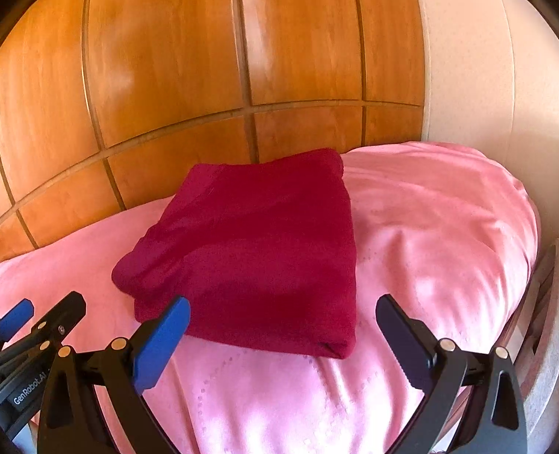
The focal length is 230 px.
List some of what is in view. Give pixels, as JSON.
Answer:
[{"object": "garment", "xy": [263, 253]}, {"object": "pale wall", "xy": [484, 80]}]

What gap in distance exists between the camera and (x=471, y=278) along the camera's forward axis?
0.18 m

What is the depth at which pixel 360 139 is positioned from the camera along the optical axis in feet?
2.13

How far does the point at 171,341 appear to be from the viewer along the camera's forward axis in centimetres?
8.2

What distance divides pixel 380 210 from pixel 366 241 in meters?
0.08

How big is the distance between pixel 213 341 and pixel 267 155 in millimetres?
496

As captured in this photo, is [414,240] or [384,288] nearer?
[384,288]

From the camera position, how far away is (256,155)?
55.5 cm

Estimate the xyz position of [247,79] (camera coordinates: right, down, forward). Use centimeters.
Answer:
(-7.3, -33.6, 43.7)

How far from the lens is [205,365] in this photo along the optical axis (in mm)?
134

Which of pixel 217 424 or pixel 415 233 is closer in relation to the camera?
pixel 217 424

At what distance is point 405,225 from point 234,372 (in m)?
0.25

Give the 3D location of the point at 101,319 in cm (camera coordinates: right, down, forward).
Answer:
(-17.5, 8.9, 15.9)

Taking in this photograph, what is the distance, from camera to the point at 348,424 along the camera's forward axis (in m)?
0.10

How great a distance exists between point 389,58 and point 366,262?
717 mm

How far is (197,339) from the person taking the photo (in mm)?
152

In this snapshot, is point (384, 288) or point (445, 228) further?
point (445, 228)

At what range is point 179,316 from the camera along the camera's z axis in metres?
0.10
